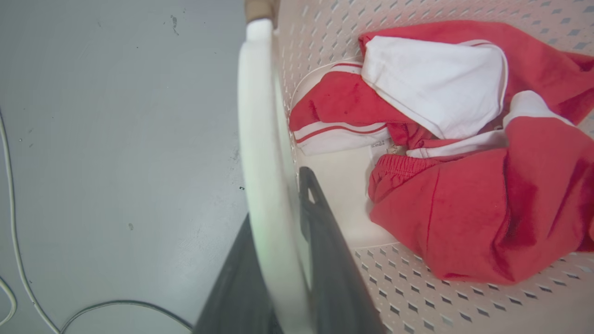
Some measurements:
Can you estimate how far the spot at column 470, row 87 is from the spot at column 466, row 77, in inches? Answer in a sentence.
Going straight from the spot at column 466, row 77 to the spot at column 470, row 87 covers 0.4 in.

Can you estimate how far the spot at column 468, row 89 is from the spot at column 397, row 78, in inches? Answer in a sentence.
Going straight from the spot at column 397, row 78 to the spot at column 468, row 89 covers 2.8 in.

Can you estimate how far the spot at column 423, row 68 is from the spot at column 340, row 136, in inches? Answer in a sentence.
Going straight from the spot at column 340, row 136 to the spot at column 423, row 68 covers 4.1 in.

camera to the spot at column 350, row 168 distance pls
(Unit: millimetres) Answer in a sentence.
In camera coordinates, the spot at column 350, row 168 has a depth of 271 mm.

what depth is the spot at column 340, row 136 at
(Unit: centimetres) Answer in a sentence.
The camera sees the spot at column 340, row 136 at a depth of 26.4 cm.

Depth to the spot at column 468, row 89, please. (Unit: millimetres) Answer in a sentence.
The z-distance from the camera to the spot at column 468, row 89 is 214 mm.

